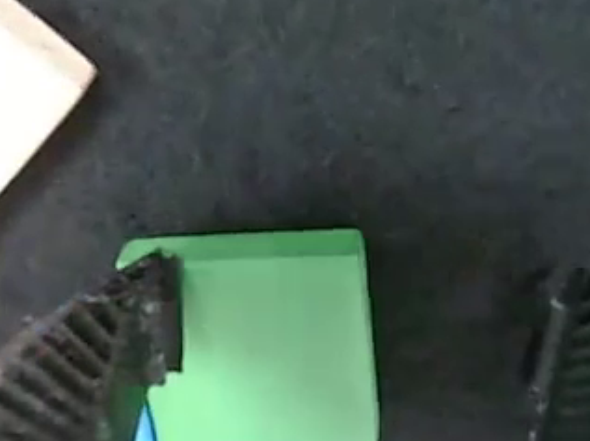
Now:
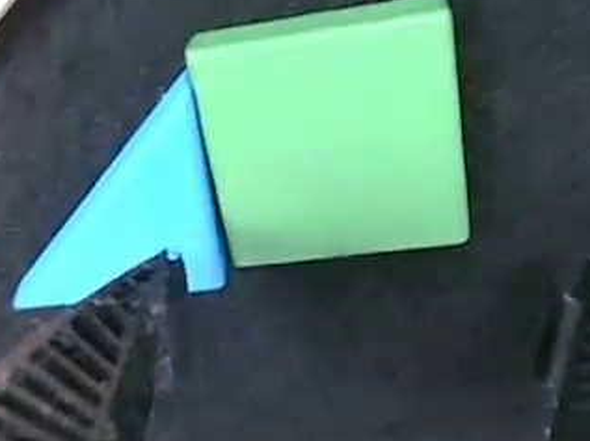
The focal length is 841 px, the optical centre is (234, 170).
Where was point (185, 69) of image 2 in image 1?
hidden
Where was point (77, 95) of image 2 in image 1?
[16, 315]
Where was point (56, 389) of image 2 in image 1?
on the gripper
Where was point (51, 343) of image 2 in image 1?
on the gripper
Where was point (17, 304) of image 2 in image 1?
out of view
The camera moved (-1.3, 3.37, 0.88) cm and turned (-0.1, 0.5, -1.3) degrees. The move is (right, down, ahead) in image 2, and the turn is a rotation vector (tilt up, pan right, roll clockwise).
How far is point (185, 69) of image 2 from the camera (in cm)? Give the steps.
Same point in image 1: hidden, so can't triangulate
Estimated depth ≈ 12.3 cm
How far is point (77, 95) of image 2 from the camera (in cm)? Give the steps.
Same point in image 1: (16, 315)
Lens distortion: small
Corrected for the turn = (16, 315) rotated by (0.1, -0.5, 1.3) degrees = (5, 309)
Parallax in y = 309 - 95 = 214 px
Pixels from centre = 309 - 170 = 139 px
Depth = (focal length * move down - pixels from centre * move ahead) / parallax = (841 * 3.37 - 139 * 0.88) / 214 = (2834.17 - 122.32) / 214 = 2711.85 / 214 = 12.7 cm
